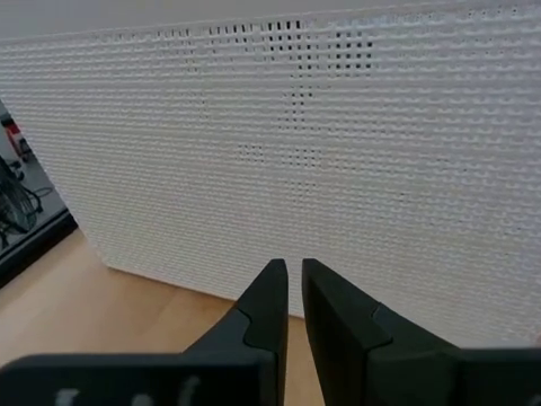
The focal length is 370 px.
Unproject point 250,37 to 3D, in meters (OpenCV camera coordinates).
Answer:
(-0.008, -0.068, 0.149)

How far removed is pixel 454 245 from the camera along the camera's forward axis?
177 mm

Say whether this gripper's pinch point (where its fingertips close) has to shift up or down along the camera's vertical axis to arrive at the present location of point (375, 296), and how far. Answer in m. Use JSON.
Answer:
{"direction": "down", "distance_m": 0.035}

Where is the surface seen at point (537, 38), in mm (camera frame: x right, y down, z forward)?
(84, -52, 118)

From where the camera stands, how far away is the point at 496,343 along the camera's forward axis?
20.9 centimetres

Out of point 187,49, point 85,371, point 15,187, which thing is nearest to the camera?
point 85,371

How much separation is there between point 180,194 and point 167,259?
0.252 ft

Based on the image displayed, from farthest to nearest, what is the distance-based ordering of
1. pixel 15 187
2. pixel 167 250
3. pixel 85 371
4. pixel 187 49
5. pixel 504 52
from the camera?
pixel 15 187 > pixel 167 250 > pixel 187 49 > pixel 504 52 > pixel 85 371

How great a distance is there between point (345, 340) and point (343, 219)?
12.7cm

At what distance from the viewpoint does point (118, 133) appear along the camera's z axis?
21.0 cm

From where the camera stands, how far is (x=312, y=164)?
177 millimetres

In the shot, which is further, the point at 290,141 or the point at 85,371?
the point at 290,141

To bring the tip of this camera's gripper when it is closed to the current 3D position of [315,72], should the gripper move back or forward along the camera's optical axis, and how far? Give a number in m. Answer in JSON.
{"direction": "forward", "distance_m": 0.040}

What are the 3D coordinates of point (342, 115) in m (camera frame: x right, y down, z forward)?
(0.030, -0.037, 0.157)

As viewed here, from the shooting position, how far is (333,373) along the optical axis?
0.077 m

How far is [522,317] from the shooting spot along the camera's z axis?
190mm

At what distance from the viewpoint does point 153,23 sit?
16.0cm

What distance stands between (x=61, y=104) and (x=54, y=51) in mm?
34

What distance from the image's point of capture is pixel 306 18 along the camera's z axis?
138 mm

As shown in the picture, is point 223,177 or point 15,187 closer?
point 223,177

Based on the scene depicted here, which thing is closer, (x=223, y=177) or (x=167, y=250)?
(x=223, y=177)

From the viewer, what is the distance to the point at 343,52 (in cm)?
14.1

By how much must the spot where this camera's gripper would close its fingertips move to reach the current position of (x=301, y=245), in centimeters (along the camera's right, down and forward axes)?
(1.2, 0.4, 10.6)

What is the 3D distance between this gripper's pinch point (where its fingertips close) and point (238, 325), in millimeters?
45

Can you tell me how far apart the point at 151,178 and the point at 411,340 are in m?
0.195

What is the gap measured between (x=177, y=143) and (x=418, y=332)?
165 mm

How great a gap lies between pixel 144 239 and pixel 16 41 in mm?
146
